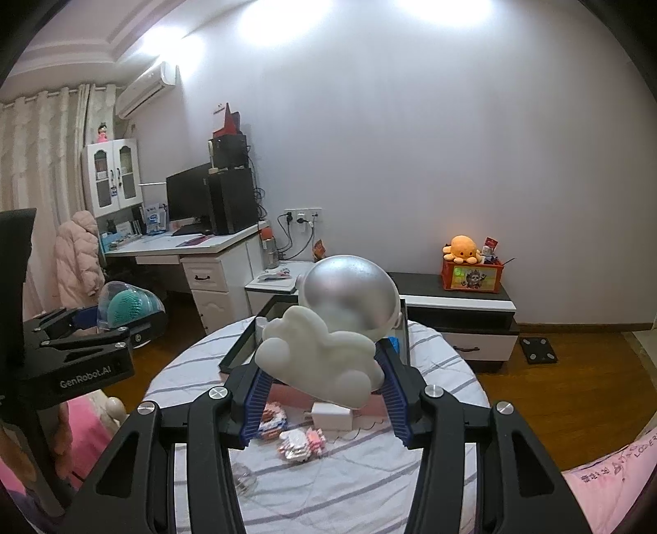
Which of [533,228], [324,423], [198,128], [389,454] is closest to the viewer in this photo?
[389,454]

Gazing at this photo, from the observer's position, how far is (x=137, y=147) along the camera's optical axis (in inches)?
68.35

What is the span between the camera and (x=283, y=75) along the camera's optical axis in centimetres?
117.7

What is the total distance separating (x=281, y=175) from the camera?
147.4cm

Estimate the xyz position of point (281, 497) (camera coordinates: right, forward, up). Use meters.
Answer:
(-0.047, 0.205, -0.244)

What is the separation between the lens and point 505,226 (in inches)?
46.29

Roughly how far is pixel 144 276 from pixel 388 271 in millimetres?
1902

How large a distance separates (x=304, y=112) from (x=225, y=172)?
58.7cm

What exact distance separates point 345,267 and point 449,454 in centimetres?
8.6

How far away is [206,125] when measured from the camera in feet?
4.792

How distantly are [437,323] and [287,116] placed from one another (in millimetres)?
1456

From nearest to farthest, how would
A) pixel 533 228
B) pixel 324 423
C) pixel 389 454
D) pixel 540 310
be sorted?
pixel 389 454, pixel 324 423, pixel 533 228, pixel 540 310

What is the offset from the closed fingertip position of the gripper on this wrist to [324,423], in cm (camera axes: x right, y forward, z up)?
(0.0, 16.4, -14.8)

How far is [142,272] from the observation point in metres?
1.724

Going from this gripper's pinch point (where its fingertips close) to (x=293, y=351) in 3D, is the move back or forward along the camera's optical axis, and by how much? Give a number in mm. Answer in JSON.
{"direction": "back", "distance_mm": 40}

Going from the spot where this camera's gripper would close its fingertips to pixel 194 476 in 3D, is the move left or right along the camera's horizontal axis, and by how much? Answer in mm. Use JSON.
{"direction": "left", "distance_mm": 32}

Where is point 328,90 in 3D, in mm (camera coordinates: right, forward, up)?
(26, 1164, 1109)

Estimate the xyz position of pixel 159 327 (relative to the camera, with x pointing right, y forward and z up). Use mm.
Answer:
(-121, 157, -34)

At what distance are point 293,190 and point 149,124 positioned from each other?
66.61 inches

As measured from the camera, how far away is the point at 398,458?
0.243 m

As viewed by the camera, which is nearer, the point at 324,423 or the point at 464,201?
the point at 324,423

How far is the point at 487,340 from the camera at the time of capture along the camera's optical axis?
1078 mm

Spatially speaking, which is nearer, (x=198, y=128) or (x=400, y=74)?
(x=400, y=74)

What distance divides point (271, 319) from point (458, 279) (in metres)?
1.055

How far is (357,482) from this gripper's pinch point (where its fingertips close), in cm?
21.5

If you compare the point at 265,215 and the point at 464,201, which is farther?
the point at 265,215

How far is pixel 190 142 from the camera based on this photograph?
1.555 m
